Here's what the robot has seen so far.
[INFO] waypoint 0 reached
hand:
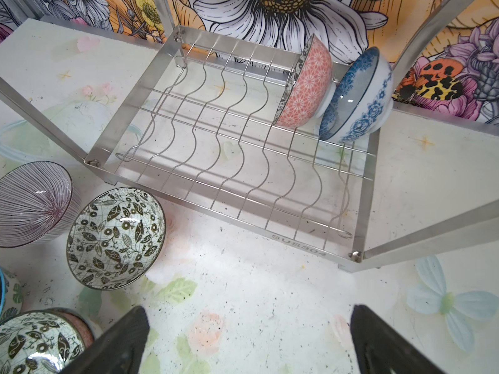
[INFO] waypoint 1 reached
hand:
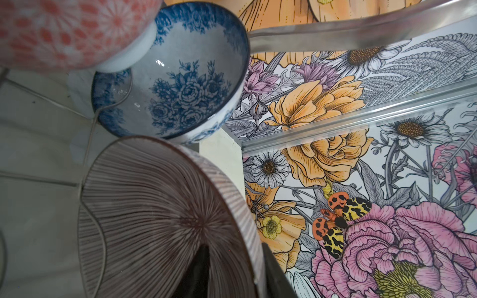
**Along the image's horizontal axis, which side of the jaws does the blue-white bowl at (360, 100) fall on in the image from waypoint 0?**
Right.

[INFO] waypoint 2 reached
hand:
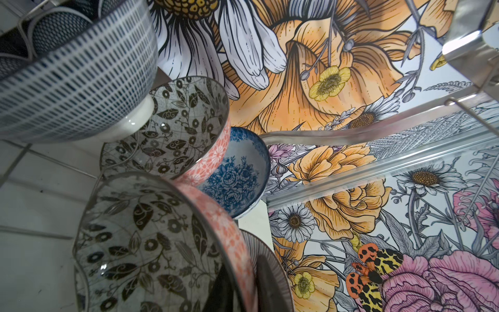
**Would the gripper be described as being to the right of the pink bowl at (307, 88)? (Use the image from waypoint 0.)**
No.

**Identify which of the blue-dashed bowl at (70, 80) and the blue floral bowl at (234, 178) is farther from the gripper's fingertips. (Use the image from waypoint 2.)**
The blue floral bowl.

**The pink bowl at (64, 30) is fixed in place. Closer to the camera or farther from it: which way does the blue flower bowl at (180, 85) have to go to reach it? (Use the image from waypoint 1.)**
Closer.

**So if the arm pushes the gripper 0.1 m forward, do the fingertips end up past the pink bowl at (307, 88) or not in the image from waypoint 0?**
No.

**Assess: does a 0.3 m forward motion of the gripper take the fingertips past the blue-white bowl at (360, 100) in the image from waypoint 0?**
Yes.

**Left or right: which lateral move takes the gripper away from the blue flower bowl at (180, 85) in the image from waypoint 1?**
Right.

